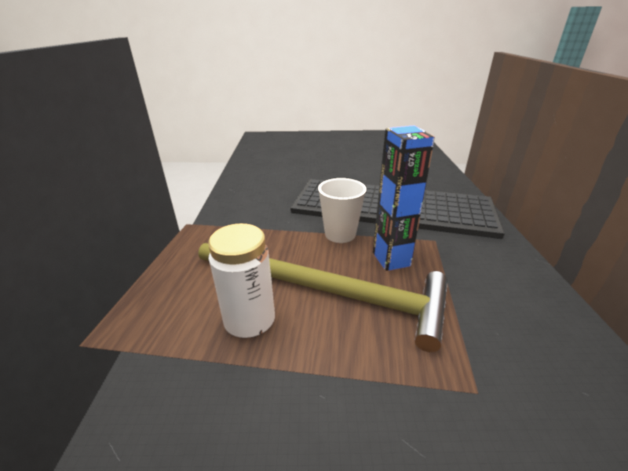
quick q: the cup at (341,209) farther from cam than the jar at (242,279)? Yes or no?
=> Yes
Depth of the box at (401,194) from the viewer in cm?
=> 42cm
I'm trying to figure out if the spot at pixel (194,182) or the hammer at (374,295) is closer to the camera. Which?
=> The hammer at (374,295)
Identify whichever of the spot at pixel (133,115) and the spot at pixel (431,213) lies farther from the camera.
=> The spot at pixel (133,115)
